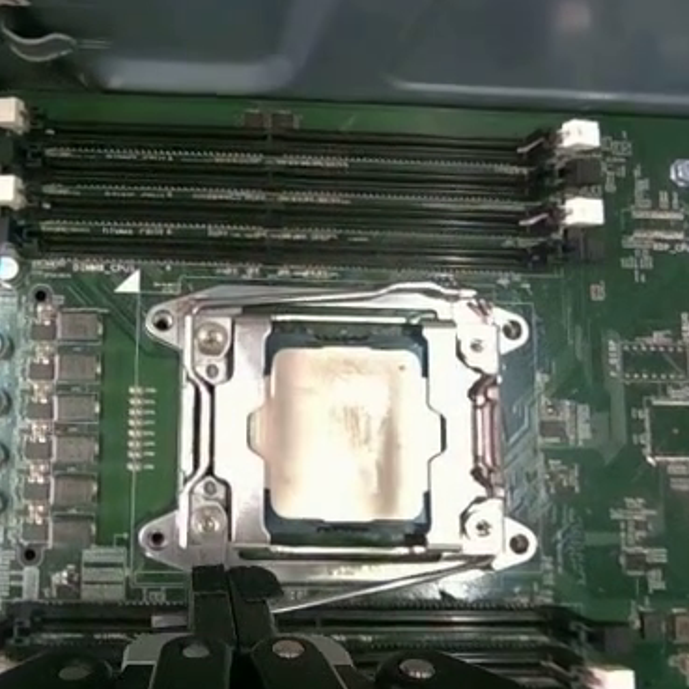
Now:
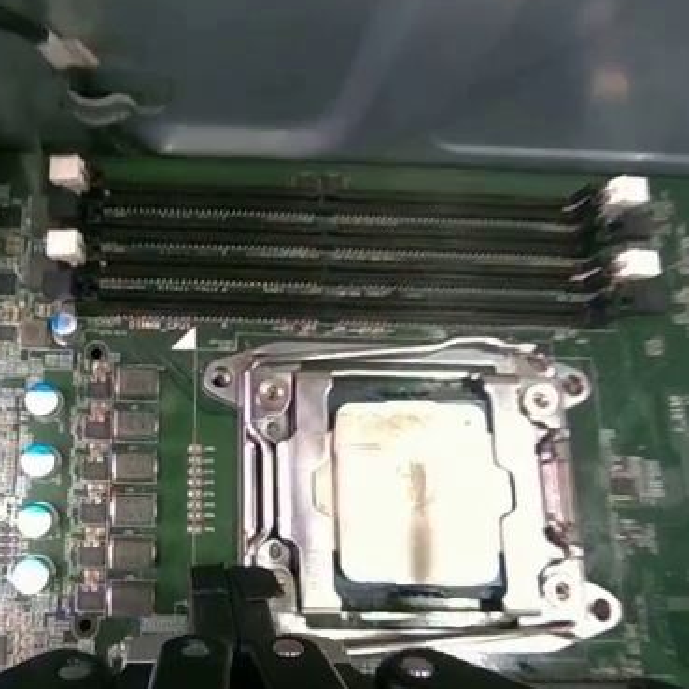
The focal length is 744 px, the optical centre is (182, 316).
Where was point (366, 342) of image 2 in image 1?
[309, 286]
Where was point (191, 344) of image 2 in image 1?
[134, 287]
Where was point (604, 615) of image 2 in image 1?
[521, 549]
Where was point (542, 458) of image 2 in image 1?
[475, 402]
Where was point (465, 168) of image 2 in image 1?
[421, 106]
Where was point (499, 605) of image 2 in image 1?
[422, 541]
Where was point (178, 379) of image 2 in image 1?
[121, 322]
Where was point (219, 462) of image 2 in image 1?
[160, 403]
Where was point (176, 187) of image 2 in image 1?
[122, 126]
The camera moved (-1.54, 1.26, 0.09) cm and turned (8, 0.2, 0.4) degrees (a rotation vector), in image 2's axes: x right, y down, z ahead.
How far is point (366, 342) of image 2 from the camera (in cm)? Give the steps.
In image 1: (309, 286)
Lens distortion: small
Without the rotation = (309, 286) rotated by (-8, -0.2, -0.4) degrees = (307, 389)
Shift in x = 307 − 366 = -59 px
Pixels from centre = 307 − 182 = 125 px
Depth = (focal length × move right − pixels from centre × move ahead) / shift = (744 × (-1.54) − 125 × 0.09) / (-59) = (-1145.76 − 11.25) / (-59) = -1157.01 / (-59) = 19.6 cm
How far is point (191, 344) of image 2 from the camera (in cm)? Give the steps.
In image 1: (134, 287)
Lens distortion: small
Without the rotation = (134, 287) rotated by (-8, -0.2, -0.4) degrees = (131, 392)
Shift in x = 131 − 191 = -60 px
Pixels from centre = 131 − 182 = -51 px
Depth = (focal length × move right − pixels from centre × move ahead) / shift = (744 × (-1.54) − (-51) × 0.09) / (-60) = (-1145.76 − (-4.59)) / (-60) = -1141.17 / (-60) = 19.0 cm
